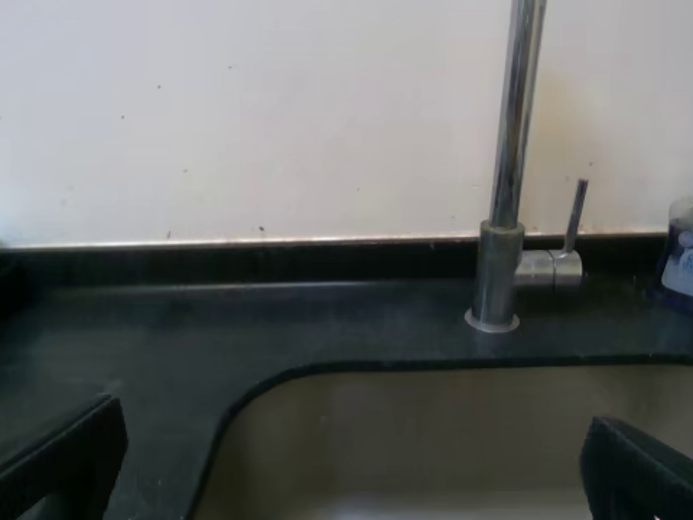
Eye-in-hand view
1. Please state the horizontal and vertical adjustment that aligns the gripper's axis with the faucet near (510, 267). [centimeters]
right by 12.6 centimeters / down by 11.3 centimeters
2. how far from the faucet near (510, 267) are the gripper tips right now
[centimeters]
32.5 centimeters
